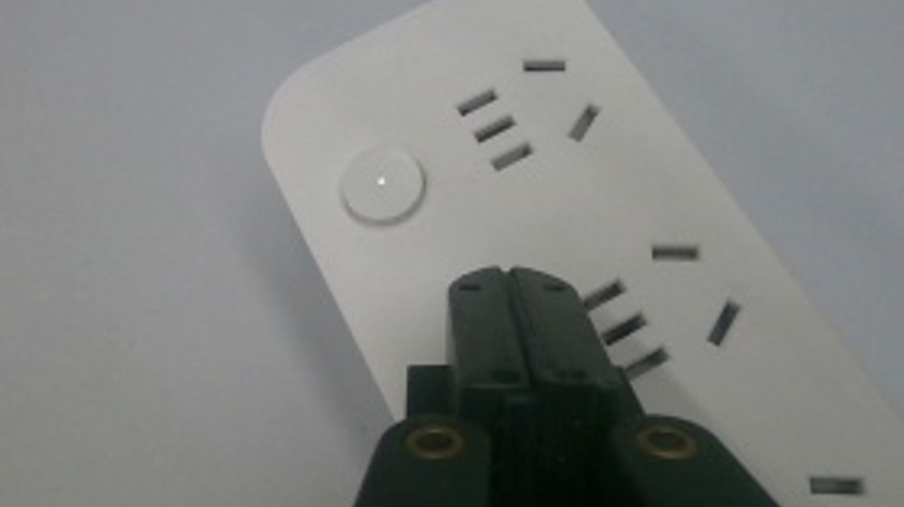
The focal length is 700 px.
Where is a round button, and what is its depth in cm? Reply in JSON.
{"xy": [382, 185], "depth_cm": 11.9}
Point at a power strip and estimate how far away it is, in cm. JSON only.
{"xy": [585, 201], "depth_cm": 11.6}
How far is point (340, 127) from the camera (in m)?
0.125
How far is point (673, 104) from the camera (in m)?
0.156
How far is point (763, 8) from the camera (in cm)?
16.3
